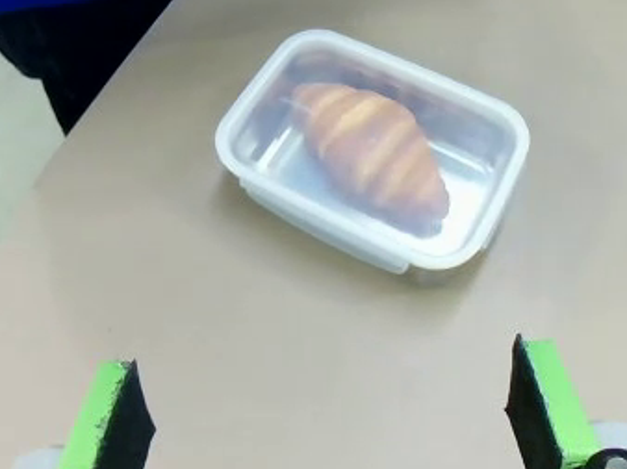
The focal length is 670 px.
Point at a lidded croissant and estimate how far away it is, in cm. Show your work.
Pixel: (368, 151)
Edges: (327, 84), (432, 234)
Apparent span = sqrt((432 - 327)**2 + (234 - 84)**2) = 183 px
Physical span ~ 13.5 cm
Distance = focal length * physical span / apparent span = 670 * 13.5 / 183 = 49.4 cm
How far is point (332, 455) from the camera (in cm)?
39.4
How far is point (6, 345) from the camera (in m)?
0.441
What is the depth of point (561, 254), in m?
0.449
